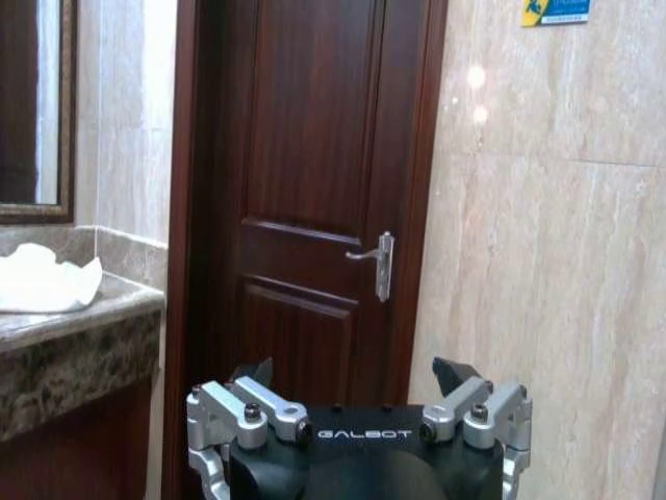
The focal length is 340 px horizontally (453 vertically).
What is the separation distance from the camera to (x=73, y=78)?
1119 millimetres

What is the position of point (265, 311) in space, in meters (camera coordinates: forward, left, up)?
(1.132, 0.236, -0.141)

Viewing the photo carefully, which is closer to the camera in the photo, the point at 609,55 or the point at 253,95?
the point at 609,55

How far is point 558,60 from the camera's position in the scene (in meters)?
0.702

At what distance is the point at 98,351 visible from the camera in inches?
37.78

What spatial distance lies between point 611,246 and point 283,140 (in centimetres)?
86.1

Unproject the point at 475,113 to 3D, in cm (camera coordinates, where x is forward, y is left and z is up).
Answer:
(76.7, -31.6, 24.3)

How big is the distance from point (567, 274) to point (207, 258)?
3.446 feet

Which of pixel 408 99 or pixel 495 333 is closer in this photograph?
pixel 495 333

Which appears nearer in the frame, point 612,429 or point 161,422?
point 612,429

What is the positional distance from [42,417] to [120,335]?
0.224m

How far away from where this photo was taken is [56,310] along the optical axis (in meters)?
0.877

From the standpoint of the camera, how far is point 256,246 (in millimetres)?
1128

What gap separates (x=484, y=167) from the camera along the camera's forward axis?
2.512 feet

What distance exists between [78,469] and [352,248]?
3.202ft

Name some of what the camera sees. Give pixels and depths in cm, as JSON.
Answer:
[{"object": "white towel", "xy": [42, 280], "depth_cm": 92.4}]

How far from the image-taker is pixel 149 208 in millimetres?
1161

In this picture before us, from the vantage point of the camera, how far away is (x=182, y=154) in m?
1.068
